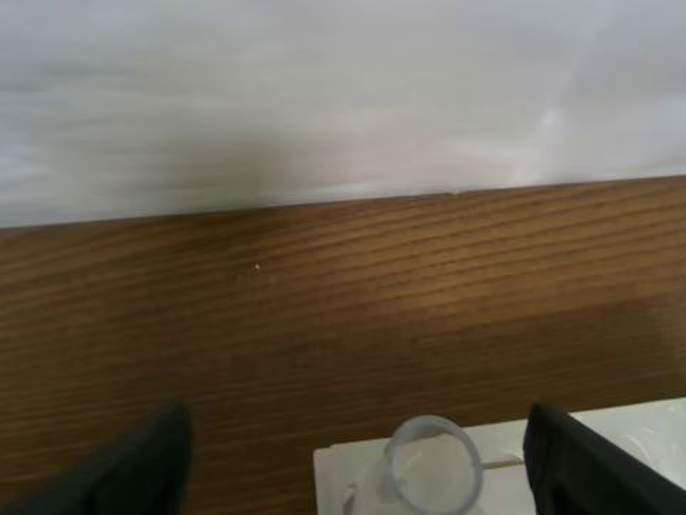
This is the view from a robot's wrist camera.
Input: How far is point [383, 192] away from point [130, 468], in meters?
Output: 0.213 meters
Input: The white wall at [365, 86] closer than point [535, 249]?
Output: yes
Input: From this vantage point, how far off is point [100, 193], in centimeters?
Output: 24.2 centimeters
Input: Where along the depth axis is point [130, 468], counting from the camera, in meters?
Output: 0.073 meters
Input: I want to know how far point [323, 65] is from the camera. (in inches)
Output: 7.4 inches
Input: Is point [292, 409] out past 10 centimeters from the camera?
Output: yes
